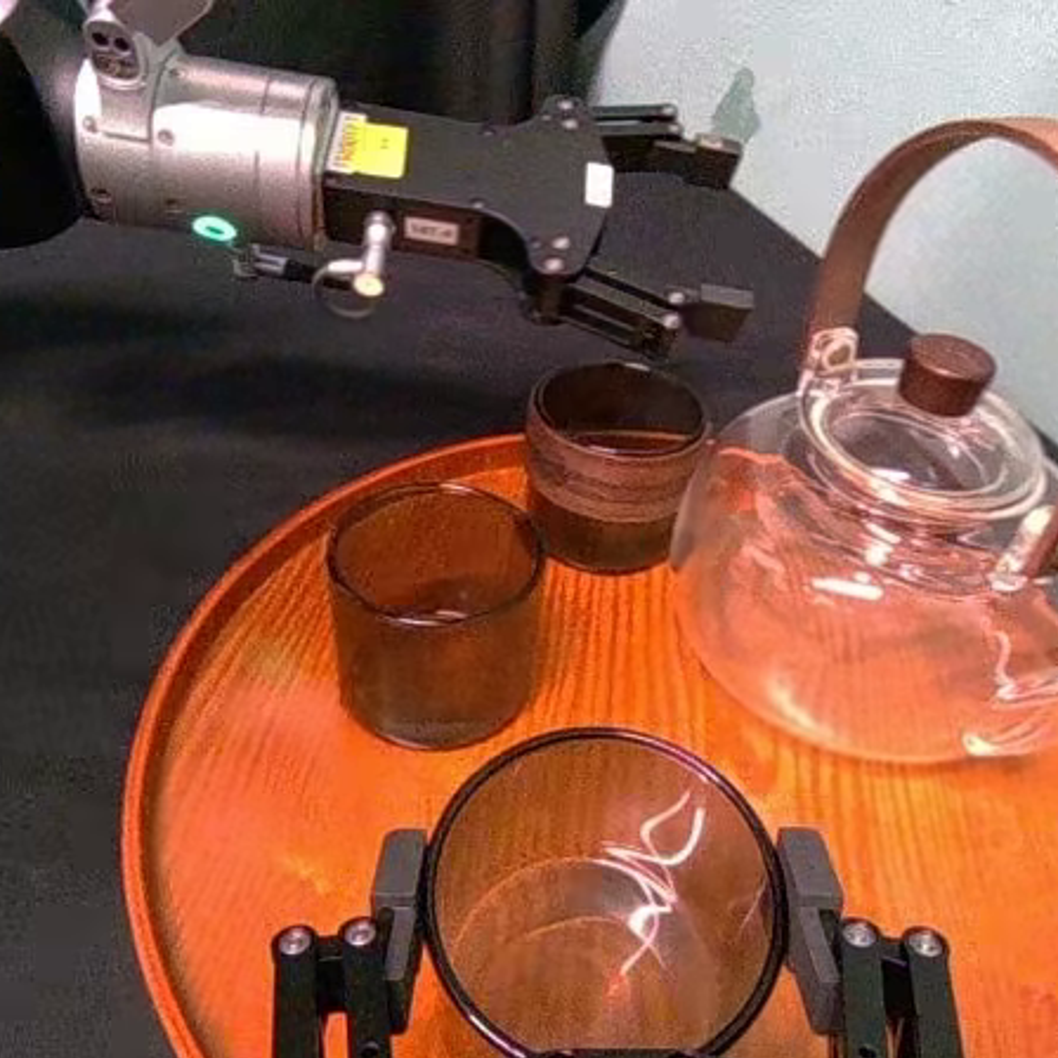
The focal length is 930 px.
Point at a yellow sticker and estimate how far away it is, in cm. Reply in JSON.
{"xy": [383, 149], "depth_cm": 32.3}
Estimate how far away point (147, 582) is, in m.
0.353
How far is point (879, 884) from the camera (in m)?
0.278
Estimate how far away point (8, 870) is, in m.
0.261
